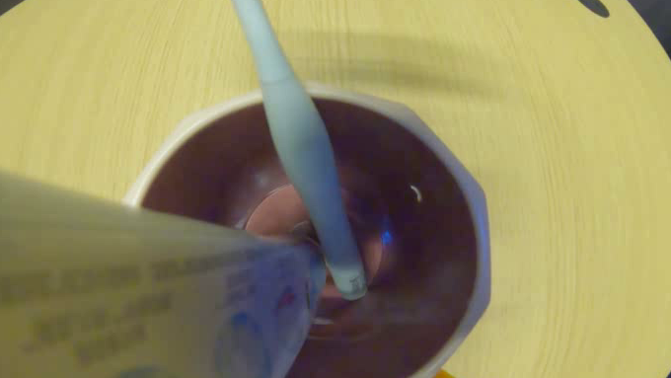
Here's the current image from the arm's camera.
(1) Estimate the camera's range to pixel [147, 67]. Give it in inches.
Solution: 6.5 inches.
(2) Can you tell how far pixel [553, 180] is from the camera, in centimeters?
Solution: 15.6 centimeters.
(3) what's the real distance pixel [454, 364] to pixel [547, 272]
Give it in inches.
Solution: 3.1 inches.
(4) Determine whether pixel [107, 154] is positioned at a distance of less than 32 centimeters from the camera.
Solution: Yes.
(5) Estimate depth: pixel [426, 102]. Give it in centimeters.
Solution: 16.3 centimeters.
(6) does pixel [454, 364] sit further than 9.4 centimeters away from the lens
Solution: Yes.
